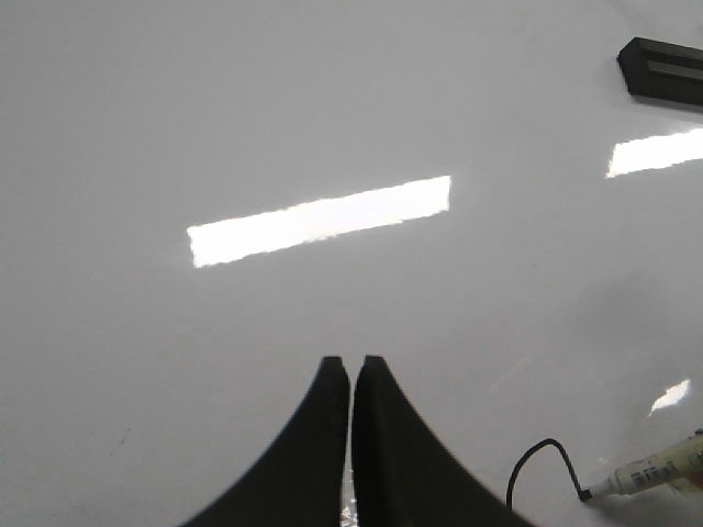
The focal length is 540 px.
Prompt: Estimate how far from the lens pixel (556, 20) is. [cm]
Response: 56.5 cm

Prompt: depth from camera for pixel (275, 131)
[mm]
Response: 411 mm

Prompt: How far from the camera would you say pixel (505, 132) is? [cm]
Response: 46.5 cm

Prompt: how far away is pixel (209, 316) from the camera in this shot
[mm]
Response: 326 mm

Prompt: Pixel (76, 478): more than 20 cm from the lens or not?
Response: yes

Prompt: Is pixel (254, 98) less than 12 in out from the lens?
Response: no

